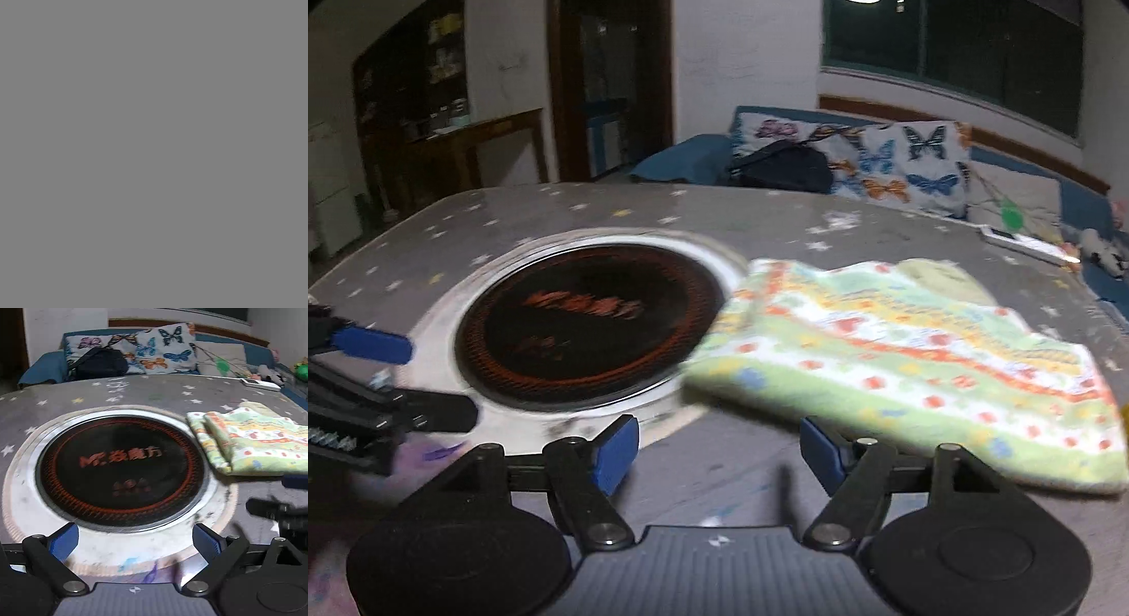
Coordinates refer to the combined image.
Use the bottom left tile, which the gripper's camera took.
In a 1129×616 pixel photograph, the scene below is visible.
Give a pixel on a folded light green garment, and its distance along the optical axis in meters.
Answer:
(268, 445), 0.280 meters

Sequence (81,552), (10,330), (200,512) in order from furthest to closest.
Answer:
(10,330) > (200,512) > (81,552)

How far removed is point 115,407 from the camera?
0.38 metres

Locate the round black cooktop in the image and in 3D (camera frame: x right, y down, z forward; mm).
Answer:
(121, 471), at (-40, 11, 253)

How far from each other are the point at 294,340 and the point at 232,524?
2.80 metres

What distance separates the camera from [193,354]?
1719 millimetres

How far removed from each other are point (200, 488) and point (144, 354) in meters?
1.67

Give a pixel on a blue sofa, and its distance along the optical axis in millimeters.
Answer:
(44, 368), 1045 millimeters

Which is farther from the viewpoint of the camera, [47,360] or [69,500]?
[47,360]

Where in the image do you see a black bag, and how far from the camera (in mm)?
[101,363], 1339 mm

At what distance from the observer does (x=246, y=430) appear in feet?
1.02

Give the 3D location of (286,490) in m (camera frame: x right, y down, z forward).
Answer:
(0.186, 0.035, 0.252)

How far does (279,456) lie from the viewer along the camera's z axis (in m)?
0.26

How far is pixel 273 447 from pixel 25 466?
34.5 centimetres

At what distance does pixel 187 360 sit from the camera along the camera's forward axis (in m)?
1.72

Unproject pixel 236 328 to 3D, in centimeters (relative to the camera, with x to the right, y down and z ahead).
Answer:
(117.1, -185.6, 234.7)

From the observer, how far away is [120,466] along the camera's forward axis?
0.851 ft

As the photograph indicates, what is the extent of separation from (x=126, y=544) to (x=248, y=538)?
123 millimetres

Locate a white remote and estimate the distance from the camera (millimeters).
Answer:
(261, 383), 605 millimeters

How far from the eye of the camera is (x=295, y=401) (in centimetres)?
160.7

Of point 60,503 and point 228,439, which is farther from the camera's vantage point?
point 228,439

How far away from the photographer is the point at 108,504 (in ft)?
0.70
